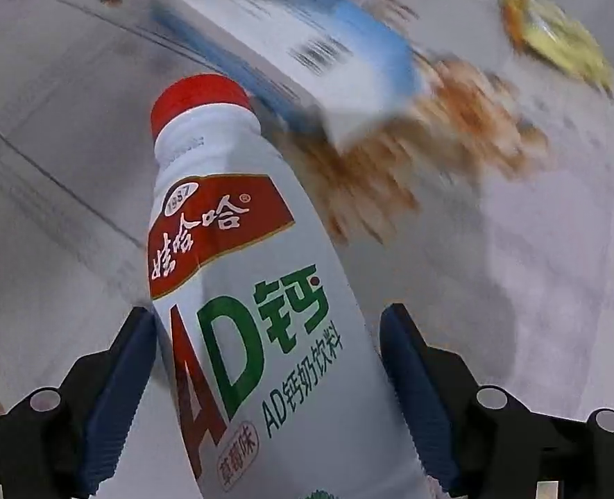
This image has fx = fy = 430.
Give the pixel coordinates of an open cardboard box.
I can't spot any open cardboard box.
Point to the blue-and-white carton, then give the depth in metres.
288,26, 0.16 meters
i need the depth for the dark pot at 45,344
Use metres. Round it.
I don't see a dark pot.
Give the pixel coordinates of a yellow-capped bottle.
I don't see a yellow-capped bottle.
